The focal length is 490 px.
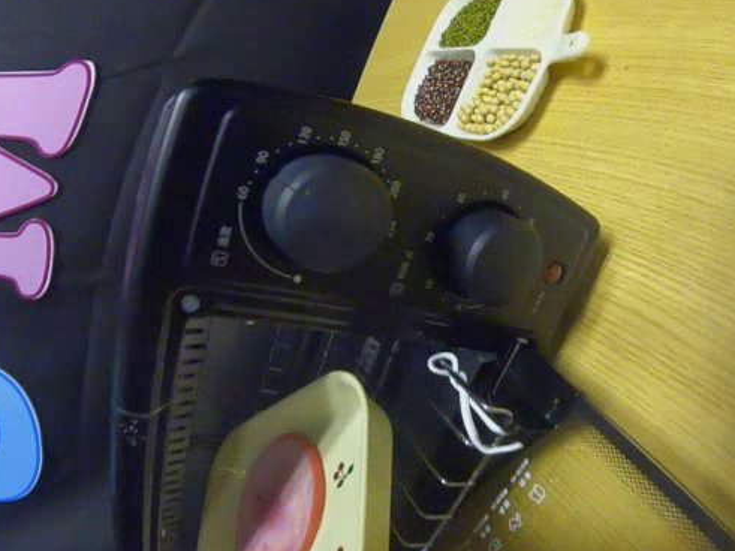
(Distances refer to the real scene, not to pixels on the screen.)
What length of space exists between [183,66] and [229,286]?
1.926 feet

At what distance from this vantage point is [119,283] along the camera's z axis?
608 millimetres

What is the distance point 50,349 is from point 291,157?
63.6cm

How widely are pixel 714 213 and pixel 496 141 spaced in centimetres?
15.8

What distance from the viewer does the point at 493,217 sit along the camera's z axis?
0.526 ft

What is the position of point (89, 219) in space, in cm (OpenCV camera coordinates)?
(-36.3, -10.2, 57.5)

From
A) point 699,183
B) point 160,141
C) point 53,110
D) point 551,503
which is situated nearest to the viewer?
point 160,141

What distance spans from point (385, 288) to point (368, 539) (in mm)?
94

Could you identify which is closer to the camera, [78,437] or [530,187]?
[530,187]

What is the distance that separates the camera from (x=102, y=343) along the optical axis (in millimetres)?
613

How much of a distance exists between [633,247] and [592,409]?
3.48 inches

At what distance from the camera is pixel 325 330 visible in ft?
0.52

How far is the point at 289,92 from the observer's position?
0.13 metres

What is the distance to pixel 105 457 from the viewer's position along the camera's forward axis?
2.099 ft

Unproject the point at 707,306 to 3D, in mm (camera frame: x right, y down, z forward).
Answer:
(141, 7, 170)

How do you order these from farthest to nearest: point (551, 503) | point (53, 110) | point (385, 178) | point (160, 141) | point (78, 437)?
point (78, 437)
point (53, 110)
point (551, 503)
point (385, 178)
point (160, 141)

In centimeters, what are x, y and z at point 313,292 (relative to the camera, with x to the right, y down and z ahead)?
(-1.6, 0.6, 15.0)

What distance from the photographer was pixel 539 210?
6.92 inches

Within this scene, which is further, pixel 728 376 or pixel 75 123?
pixel 75 123

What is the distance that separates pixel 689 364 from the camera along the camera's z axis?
171 millimetres

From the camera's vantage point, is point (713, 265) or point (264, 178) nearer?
point (264, 178)

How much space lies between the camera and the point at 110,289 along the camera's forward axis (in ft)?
1.98

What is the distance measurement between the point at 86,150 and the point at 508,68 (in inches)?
20.72
